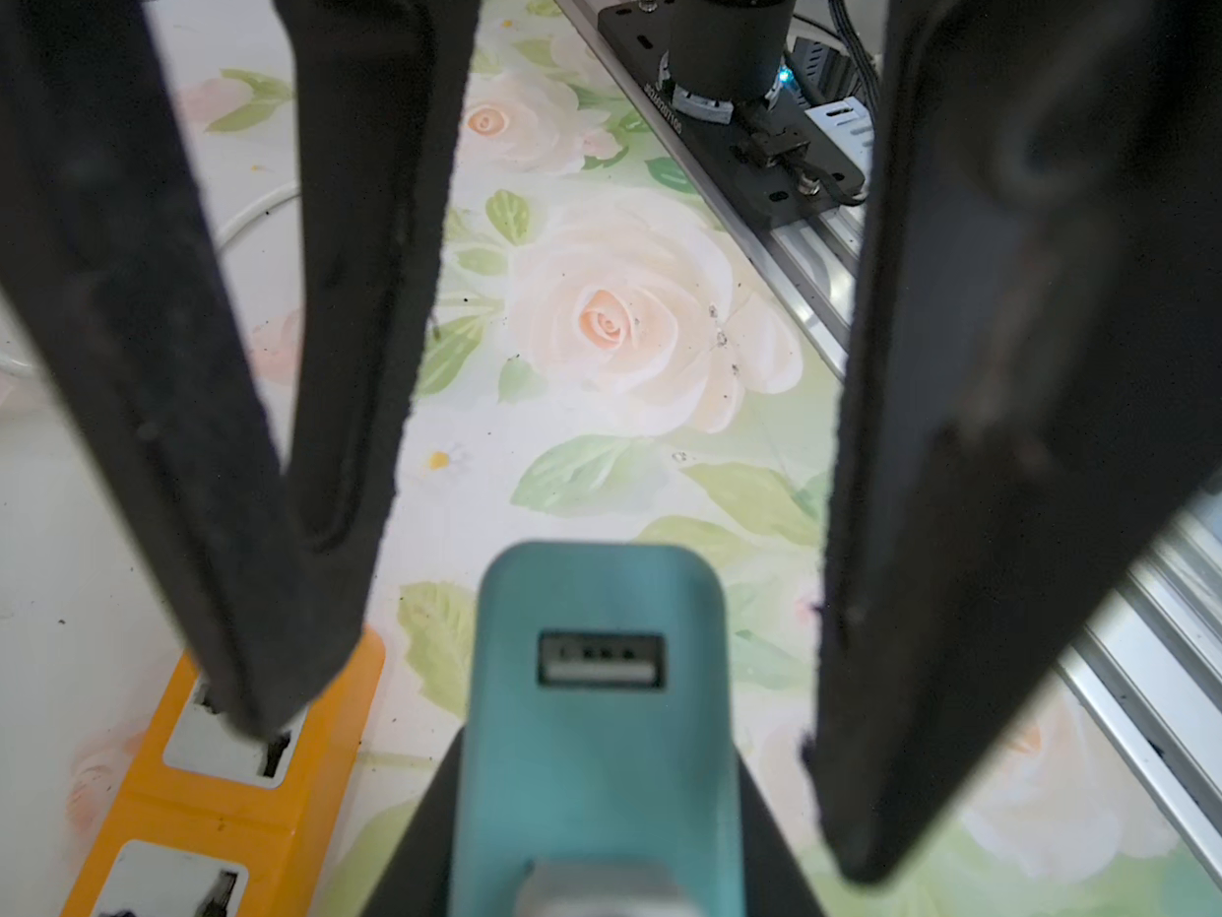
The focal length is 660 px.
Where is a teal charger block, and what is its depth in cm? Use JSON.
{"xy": [650, 787], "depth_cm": 6.4}
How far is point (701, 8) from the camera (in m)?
0.34
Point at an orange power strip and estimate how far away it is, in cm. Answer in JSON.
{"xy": [191, 824], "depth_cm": 17.1}
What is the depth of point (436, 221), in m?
0.08
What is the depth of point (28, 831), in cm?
19.7
